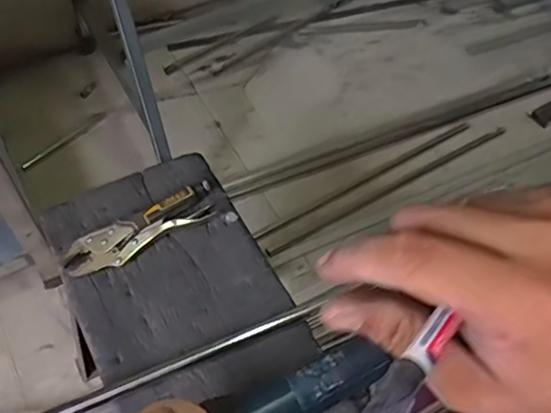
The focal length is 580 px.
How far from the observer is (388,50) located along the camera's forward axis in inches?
59.25

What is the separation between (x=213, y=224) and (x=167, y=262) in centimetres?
8.6

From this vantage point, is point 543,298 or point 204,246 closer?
point 543,298

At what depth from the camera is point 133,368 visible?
2.254 feet

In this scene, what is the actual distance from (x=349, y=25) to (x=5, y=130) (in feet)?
3.07

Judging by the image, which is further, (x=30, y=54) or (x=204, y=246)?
(x=30, y=54)

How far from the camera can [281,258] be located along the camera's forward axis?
3.983ft

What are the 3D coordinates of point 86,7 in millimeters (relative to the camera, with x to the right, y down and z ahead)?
(-417, -438, 1264)

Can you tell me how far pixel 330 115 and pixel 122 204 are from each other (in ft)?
2.54

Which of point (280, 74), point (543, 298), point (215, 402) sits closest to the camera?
point (543, 298)

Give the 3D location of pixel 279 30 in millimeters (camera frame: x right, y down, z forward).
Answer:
(9, -487, 1611)

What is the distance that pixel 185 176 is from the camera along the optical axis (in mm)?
834

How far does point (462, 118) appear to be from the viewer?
1.47 metres

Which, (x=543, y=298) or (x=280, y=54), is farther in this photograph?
(x=280, y=54)

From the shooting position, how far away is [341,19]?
164.3 centimetres

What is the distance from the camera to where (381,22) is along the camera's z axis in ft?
5.40

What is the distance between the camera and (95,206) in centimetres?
80.6

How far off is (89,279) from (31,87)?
82.0cm

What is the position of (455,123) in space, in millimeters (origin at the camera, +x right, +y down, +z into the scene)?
(447, -207, 1473)

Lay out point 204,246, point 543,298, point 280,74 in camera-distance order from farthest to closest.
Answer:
point 280,74
point 204,246
point 543,298

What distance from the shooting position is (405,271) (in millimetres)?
221

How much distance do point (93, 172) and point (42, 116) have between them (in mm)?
228

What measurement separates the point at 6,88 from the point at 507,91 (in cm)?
122.2
